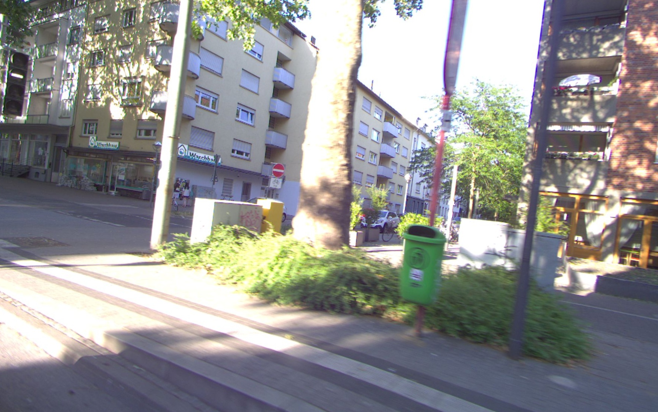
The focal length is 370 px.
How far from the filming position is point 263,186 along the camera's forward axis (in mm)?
33213

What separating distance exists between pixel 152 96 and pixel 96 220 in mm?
13754

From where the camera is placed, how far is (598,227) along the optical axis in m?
17.5

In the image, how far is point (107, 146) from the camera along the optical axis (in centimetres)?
2692

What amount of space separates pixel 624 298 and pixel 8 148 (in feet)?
160

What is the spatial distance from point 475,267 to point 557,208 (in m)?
14.9

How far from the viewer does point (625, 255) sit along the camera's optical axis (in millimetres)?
20456

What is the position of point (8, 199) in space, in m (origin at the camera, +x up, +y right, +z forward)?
(0.29, -13.97, 16.13)

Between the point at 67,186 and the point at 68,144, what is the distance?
12.0 ft

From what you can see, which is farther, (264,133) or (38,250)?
(264,133)

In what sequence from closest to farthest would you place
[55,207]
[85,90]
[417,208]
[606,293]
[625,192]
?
[606,293] < [55,207] < [625,192] < [85,90] < [417,208]

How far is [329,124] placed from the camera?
17.0ft

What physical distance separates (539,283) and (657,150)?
51.5 ft

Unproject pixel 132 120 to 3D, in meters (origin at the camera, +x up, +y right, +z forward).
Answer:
(5.97, -14.28, 26.92)

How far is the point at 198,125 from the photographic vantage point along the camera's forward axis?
2662cm

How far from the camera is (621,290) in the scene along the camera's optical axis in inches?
364

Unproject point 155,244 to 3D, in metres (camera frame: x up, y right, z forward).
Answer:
(-0.79, -3.70, 7.91)

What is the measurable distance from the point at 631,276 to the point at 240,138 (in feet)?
86.0

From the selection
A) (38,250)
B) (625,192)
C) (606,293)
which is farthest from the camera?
(625,192)

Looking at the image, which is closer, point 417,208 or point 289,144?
point 289,144

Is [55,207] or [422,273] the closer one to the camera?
[422,273]

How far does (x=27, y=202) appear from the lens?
16.0m

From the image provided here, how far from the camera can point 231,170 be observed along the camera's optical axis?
2848cm
